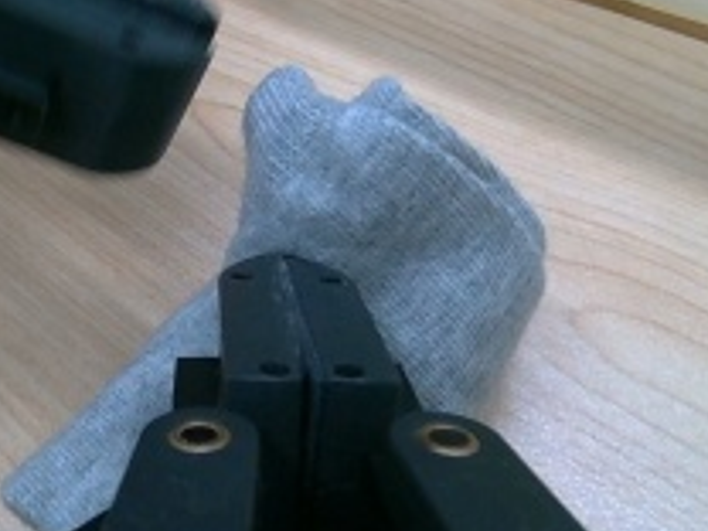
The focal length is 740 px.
The z-distance from the camera to the surface at (117,277) is 0.144 m.
Of the surface at (131,52) and the surface at (39,369), the more distant from the viewpoint is the surface at (39,369).
Seen from the camera, the surface at (546,399) lies further off than the surface at (485,246) by about 0.031 m.
When the surface at (328,32) and the surface at (519,393) are compared by camera distance, the farther is the surface at (328,32).
Taking depth into account, the surface at (117,277) and the surface at (485,246) are 0.079 m apart.
